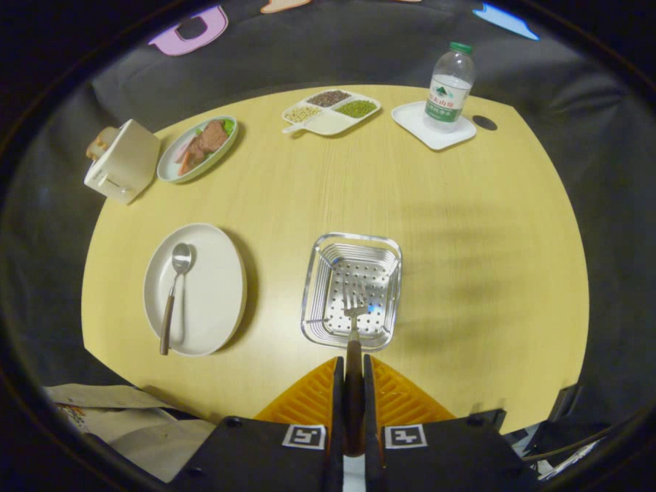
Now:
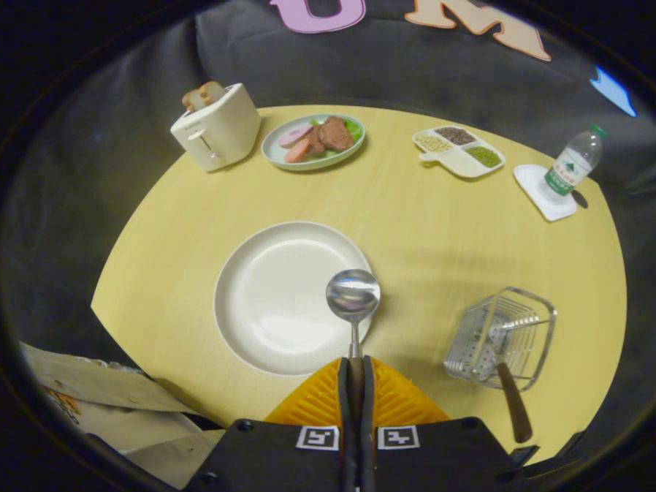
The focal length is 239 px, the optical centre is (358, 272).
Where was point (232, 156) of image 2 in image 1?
[140, 185]
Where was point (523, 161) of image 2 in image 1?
[403, 101]
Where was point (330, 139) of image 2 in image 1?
[207, 144]
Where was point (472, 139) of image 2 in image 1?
[345, 96]
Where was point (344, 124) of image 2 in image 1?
[221, 124]
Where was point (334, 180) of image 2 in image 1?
[215, 179]
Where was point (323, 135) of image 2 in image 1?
[201, 142]
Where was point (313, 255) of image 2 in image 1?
[204, 250]
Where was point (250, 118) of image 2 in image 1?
[146, 146]
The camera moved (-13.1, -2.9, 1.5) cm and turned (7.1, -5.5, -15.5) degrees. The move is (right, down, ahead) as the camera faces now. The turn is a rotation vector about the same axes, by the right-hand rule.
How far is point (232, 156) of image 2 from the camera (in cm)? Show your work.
Same point in image 1: (140, 185)
Lens distortion: too large to triangulate
Depth by eye ≈ 40.7 cm
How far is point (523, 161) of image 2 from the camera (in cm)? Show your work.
Same point in image 1: (403, 101)
Lens distortion: too large to triangulate
Depth by eye ≈ 37.8 cm
